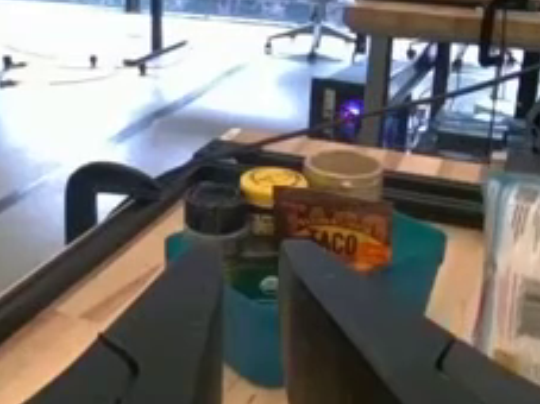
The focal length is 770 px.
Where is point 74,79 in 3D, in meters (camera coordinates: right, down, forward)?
(-1.161, -0.727, 4.441)

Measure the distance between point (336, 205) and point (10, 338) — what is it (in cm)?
25.2

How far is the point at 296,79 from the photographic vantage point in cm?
455.7

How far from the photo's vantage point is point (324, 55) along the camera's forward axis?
4929 mm

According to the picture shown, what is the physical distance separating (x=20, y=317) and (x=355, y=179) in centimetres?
26.8

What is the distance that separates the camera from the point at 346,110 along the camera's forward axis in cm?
279.2

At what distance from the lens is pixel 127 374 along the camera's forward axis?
6.7 cm

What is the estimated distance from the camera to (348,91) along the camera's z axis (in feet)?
9.124

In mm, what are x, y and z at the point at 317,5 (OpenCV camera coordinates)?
(290, -1240, 4833)

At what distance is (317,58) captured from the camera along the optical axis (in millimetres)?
4888

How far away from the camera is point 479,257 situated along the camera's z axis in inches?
28.13

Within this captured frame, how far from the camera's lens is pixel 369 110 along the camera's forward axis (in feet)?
6.963

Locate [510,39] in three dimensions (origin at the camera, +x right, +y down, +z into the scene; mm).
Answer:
(563, -389, 1866)

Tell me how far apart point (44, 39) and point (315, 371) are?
532.0cm

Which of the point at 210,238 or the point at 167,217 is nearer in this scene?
the point at 210,238

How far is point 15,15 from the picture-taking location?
5.507 meters

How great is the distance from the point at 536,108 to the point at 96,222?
0.436 metres

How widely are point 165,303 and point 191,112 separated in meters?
3.873

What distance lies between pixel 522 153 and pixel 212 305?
72.7 cm
